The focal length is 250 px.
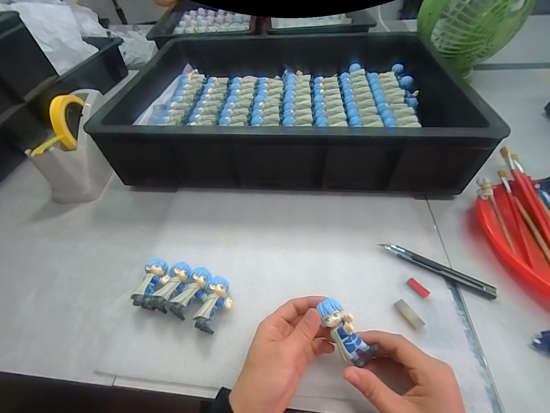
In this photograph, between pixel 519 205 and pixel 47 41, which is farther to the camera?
pixel 47 41

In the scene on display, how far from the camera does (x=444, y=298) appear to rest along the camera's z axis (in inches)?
12.27

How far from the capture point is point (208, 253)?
37.1 cm

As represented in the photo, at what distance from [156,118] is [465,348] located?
0.60m

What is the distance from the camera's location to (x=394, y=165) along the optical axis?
373 millimetres

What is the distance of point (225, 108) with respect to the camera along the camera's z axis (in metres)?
0.53

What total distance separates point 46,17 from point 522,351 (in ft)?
3.26

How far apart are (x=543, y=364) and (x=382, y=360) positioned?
17.1cm

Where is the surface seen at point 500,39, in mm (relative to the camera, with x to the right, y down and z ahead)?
(495, -366, 551)

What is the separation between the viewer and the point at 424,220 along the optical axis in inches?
15.27

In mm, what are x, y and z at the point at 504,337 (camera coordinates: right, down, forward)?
(260, 148, 285)

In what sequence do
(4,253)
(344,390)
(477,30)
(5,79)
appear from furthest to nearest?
(477,30) > (5,79) > (4,253) > (344,390)

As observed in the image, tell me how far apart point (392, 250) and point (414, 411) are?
0.18 meters

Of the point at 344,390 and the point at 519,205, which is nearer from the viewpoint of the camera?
the point at 344,390

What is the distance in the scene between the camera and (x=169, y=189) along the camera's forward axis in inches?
18.02

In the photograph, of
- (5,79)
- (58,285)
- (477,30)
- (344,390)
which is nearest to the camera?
(344,390)

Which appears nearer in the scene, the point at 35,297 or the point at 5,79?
the point at 35,297

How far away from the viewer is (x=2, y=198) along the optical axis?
1.517 feet

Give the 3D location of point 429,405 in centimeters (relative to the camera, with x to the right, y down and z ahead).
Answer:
(12.6, 16.3, 20.6)

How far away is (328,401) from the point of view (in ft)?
0.84

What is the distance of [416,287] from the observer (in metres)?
0.32

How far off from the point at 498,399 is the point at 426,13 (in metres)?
0.69

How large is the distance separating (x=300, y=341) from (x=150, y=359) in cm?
17.8
